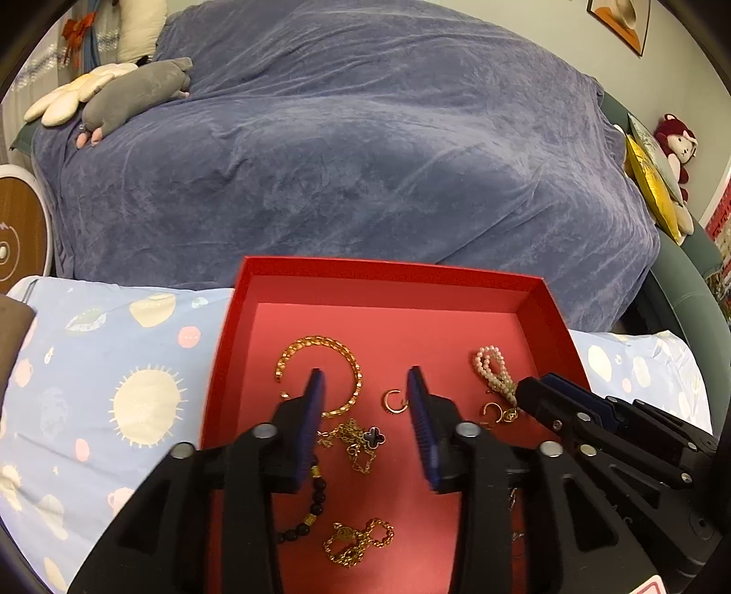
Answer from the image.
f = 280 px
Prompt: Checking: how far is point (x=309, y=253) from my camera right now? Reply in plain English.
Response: As far as I can tell, point (x=309, y=253) is 63.6 cm from the camera.

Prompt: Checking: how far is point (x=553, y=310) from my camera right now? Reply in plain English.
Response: As far as I can tell, point (x=553, y=310) is 19.7 cm from the camera.

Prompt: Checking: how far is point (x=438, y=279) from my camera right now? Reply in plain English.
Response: As far as I can tell, point (x=438, y=279) is 20.7 cm from the camera.

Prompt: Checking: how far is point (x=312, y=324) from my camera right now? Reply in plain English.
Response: As far as I can tell, point (x=312, y=324) is 21.0 cm from the camera.

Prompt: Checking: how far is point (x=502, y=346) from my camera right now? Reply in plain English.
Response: As far as I can tell, point (x=502, y=346) is 22.1 cm from the camera.

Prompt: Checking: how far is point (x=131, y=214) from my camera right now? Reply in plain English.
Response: As far as I can tell, point (x=131, y=214) is 52.6 cm from the camera.

